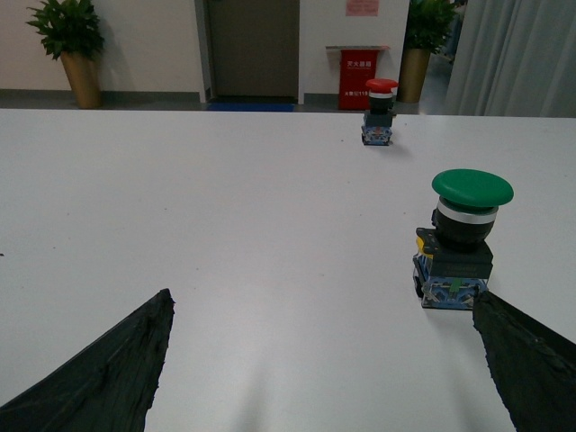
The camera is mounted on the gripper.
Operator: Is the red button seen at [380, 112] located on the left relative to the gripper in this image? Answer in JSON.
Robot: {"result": false}
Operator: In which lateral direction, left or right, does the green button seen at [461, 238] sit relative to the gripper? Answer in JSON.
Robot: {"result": "right"}
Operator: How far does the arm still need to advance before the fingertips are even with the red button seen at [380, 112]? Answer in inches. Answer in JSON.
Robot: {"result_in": 14.4}
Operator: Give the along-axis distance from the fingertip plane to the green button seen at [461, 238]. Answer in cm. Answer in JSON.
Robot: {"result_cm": 7.2}
